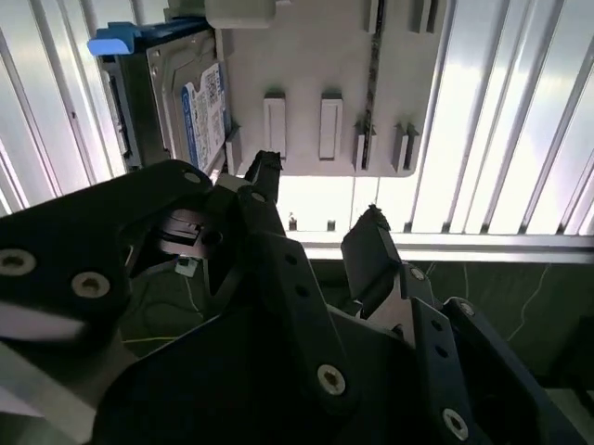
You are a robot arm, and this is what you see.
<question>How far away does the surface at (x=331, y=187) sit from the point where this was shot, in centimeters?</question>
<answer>36.2 cm</answer>
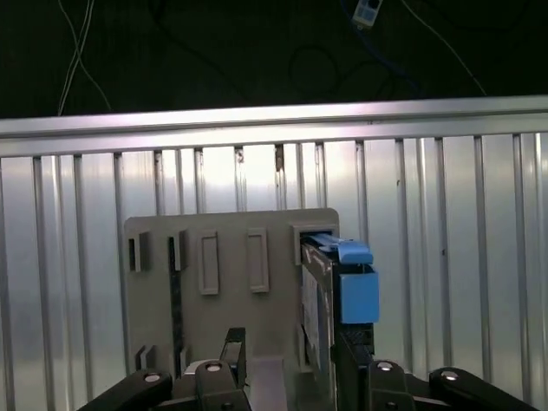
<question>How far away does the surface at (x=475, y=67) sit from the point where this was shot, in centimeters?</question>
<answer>119.8 cm</answer>
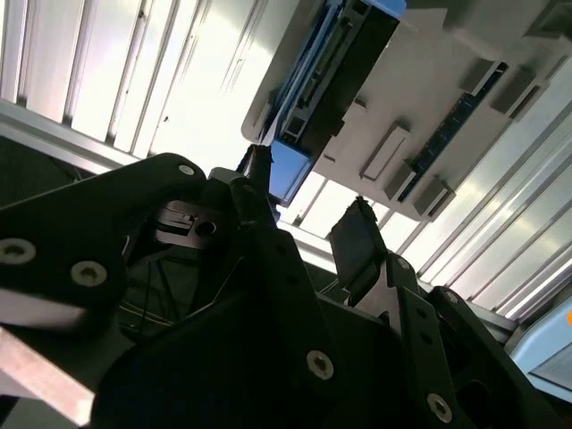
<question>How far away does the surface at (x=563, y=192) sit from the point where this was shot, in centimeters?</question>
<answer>35.5 cm</answer>
